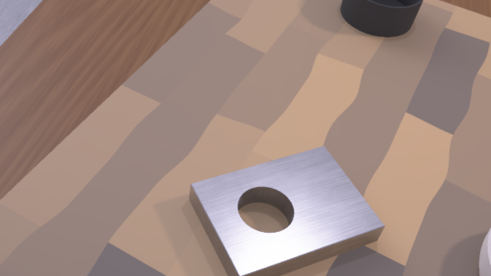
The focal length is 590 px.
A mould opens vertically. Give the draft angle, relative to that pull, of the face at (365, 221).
About 90 deg
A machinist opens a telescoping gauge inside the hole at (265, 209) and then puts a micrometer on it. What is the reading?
About 4 cm
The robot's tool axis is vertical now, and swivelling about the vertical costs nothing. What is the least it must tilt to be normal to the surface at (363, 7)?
About 89 deg
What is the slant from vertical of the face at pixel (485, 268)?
About 6 deg
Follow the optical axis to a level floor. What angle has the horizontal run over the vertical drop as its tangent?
About 44 deg
